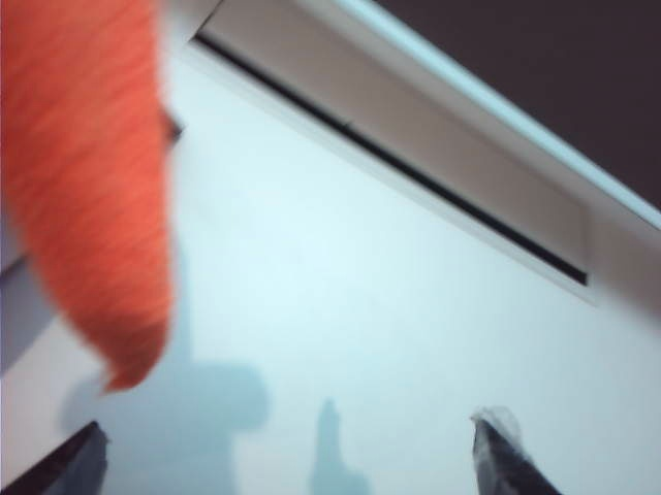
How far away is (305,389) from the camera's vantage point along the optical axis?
0.808ft

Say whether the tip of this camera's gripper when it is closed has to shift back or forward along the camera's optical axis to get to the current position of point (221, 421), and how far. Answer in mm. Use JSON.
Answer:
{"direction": "forward", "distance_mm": 124}

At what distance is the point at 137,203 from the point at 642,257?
20.68 inches

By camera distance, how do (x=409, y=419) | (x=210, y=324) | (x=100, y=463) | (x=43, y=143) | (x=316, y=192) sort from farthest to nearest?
1. (x=316, y=192)
2. (x=409, y=419)
3. (x=210, y=324)
4. (x=100, y=463)
5. (x=43, y=143)

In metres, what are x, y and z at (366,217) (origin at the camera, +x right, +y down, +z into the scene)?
(0.020, -0.020, 0.318)

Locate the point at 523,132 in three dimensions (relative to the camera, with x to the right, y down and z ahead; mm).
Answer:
(179, -109, 452)

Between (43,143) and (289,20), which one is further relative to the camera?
(289,20)

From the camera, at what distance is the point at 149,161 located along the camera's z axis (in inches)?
3.04

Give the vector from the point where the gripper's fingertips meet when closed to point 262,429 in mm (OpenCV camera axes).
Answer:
(-27, 52, 132)

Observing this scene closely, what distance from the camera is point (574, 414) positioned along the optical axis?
0.335 m

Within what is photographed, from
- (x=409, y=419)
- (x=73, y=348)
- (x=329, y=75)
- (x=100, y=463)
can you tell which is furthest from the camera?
(x=329, y=75)

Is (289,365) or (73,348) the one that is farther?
(289,365)

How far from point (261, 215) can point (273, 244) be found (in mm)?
20

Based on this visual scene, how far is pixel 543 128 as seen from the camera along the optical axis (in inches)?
17.26

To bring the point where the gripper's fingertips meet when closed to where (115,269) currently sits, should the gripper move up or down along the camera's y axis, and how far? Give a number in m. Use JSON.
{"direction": "up", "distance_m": 0.033}

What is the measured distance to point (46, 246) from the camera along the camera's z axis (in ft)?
0.237

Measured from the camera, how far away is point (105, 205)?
0.235 feet

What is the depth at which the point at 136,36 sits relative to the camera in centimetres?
7.2

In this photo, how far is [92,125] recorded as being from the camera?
0.069 metres

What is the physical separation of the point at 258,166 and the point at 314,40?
13.8 cm

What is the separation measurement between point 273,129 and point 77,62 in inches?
9.86

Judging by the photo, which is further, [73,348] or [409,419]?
[409,419]

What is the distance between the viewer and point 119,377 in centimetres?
9.2

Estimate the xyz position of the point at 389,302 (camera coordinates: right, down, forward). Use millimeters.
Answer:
(34, 36, 297)

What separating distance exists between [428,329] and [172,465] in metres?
0.168

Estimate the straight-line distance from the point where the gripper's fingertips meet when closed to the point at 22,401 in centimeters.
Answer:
15.1

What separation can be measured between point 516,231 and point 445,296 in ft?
0.371
